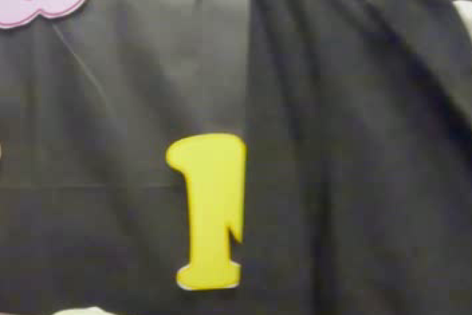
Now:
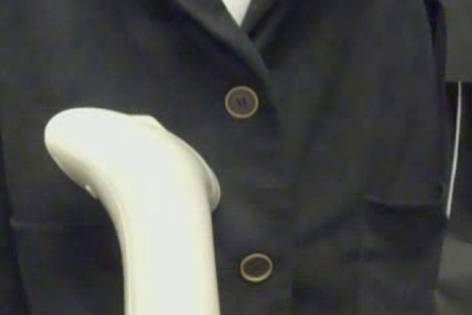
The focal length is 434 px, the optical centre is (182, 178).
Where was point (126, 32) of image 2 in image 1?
[457, 188]
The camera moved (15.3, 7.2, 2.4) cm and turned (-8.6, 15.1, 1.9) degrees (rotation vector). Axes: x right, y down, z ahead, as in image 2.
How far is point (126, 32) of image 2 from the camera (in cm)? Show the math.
In image 1: (457, 188)
Lens distortion: too large to triangulate
Estimated depth ≈ 26.9 cm
